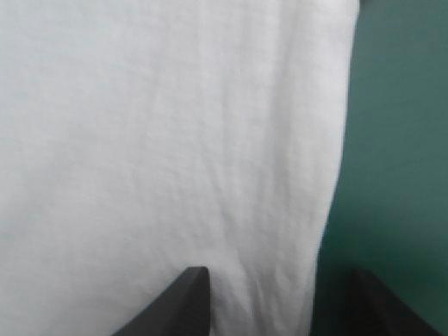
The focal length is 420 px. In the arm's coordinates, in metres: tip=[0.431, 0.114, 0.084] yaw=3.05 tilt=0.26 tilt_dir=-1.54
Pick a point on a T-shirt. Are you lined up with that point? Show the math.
T-shirt: pixel (155, 130)
Going straight down, the gripper lands at: (279, 298)
Error right in the image ≈ -0.033 m
Error up in the image ≈ 0.047 m
Image right, in the arm's axes = (cos(yaw), sin(yaw)) = (cos(3.05), sin(3.05)) = (-0.996, 0.091)
Image up, in the arm's axes = (-sin(yaw), cos(yaw)) = (-0.091, -0.996)
Move = error right * image right + error up * image up = -0.033 * (-0.996, 0.091) + 0.047 * (-0.091, -0.996) = (0.029, -0.050) m
Goal = tip + move = (0.431, 0.114) + (0.029, -0.050) = (0.460, 0.064) m
Length of the move = sqrt(0.029^2 + (-0.050)^2) = 0.058 m
Lined up (within 0.02 m)? 0.058 >= 0.02, so no
